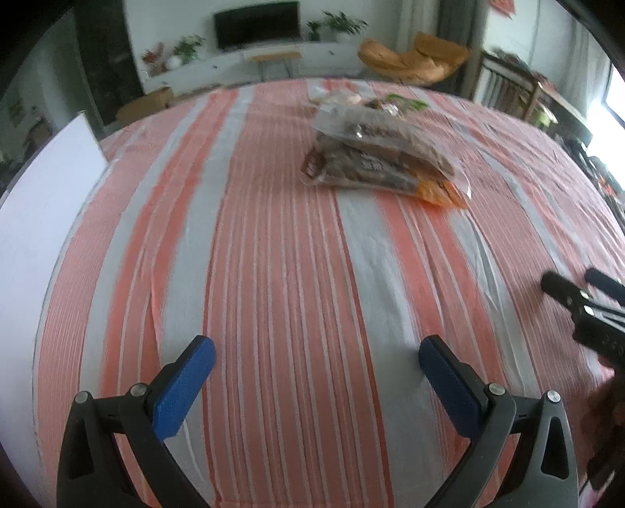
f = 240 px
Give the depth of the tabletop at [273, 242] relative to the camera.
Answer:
144 millimeters
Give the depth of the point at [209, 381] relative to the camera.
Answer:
102 millimeters
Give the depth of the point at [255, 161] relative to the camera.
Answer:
189 millimeters
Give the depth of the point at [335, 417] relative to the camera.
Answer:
94 millimeters
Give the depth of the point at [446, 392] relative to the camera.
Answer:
75 millimeters
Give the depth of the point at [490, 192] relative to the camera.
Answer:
174 millimeters
